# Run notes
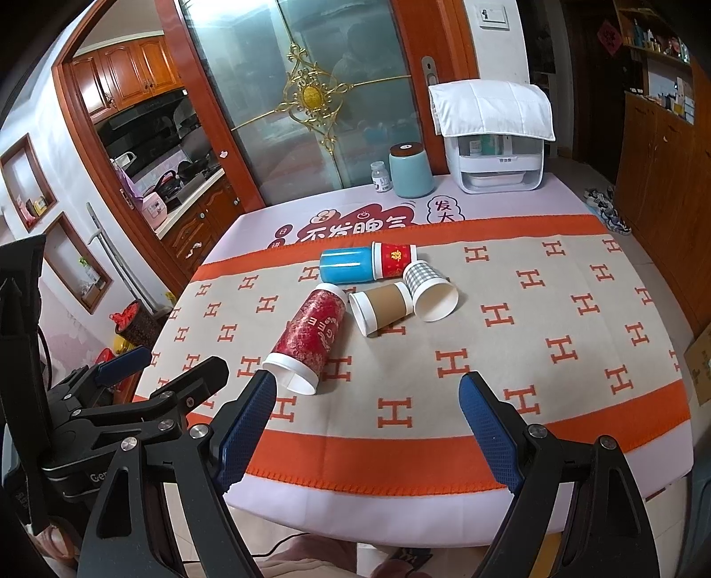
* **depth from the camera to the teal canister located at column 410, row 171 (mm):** 637
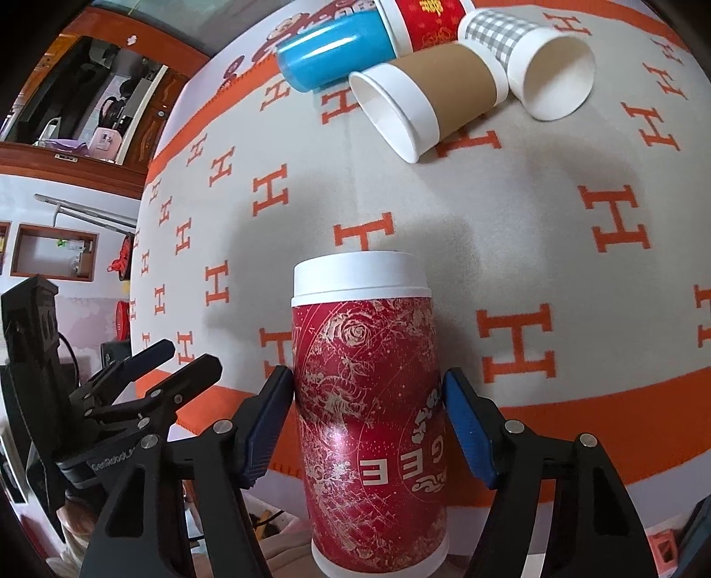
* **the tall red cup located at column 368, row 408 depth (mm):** 91
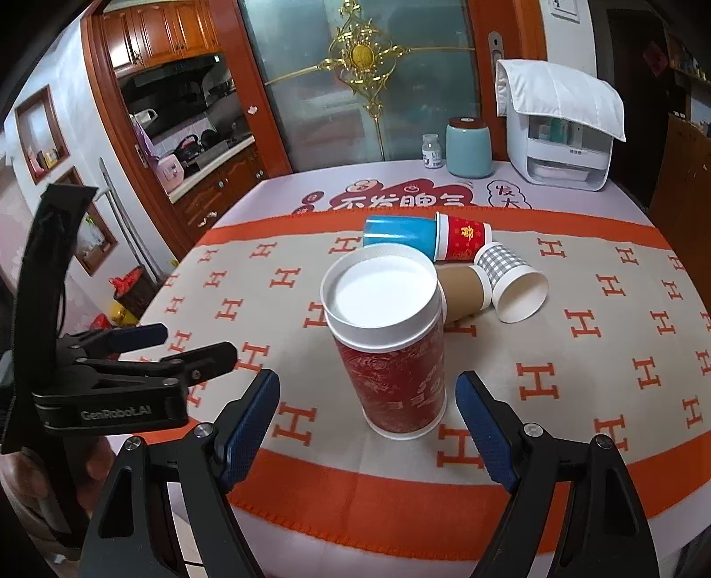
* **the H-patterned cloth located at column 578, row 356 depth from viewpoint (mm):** 246
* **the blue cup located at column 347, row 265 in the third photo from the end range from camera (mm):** 490
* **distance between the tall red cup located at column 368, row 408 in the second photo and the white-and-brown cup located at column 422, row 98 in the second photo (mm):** 147
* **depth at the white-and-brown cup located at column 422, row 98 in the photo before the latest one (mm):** 109
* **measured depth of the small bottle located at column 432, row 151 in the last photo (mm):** 591
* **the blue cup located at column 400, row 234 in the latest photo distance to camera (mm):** 362
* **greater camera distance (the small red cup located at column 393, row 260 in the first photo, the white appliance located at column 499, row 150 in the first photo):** white appliance
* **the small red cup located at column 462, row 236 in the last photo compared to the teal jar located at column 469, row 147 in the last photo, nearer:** small red cup
